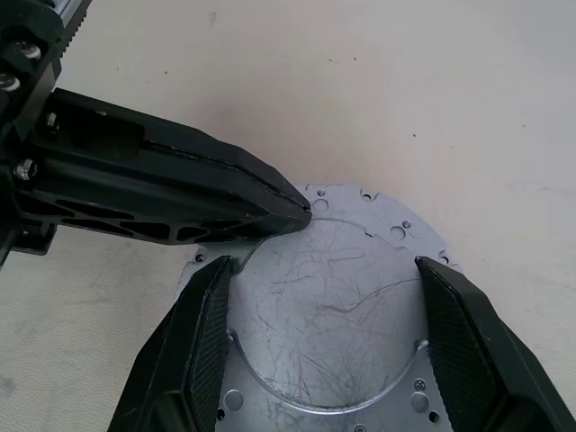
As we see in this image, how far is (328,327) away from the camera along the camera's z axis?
0.309ft

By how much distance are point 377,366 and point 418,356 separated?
0.01 m

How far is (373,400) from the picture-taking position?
3.39 inches

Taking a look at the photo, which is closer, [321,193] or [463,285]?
[463,285]

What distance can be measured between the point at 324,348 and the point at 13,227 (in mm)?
84

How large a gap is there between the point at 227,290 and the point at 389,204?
59 mm

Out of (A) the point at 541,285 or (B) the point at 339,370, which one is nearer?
(B) the point at 339,370

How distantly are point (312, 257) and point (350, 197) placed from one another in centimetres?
2.6

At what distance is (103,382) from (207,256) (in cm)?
5.9

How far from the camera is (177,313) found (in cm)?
7.5

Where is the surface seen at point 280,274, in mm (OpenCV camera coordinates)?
(-1, 18, 101)

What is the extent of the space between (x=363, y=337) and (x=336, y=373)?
12mm

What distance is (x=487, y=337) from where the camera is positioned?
68 mm

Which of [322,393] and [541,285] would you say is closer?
[322,393]

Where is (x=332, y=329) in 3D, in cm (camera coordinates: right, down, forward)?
(1.3, 3.2, 9.4)

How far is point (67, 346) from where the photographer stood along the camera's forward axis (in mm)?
121

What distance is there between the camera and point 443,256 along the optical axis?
0.11 metres

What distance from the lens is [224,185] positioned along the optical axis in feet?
0.28

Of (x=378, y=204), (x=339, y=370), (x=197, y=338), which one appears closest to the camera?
(x=197, y=338)

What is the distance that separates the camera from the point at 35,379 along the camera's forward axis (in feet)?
0.38

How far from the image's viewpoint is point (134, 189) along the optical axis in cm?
8.2

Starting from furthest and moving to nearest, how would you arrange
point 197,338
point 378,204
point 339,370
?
point 378,204 > point 339,370 > point 197,338

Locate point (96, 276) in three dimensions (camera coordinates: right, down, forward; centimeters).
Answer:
(-7.0, 2.4, 13.1)
